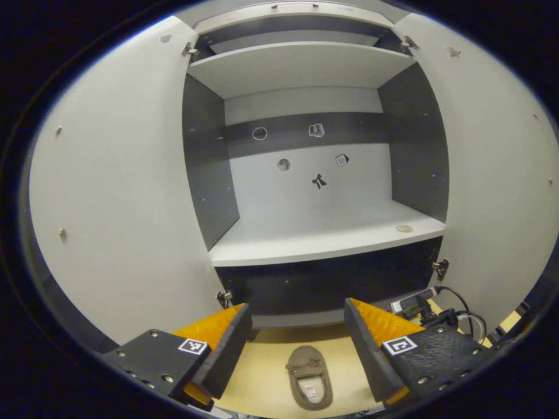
**Question:** I'd like to know which is nearer the camera: the point at <179, 146> or the point at <197, 124>.
**Answer:** The nearer one is the point at <179, 146>.

**Question:** Looking at this photo, what's the depth of the grey shoe cabinet near <321, 241>?
**Answer:** The depth is 12.9 inches.

**Question:** Distance from the grey shoe cabinet near <321, 241> to the point at <197, 124>?
**Answer:** Roughly 14.8 inches in a straight line.

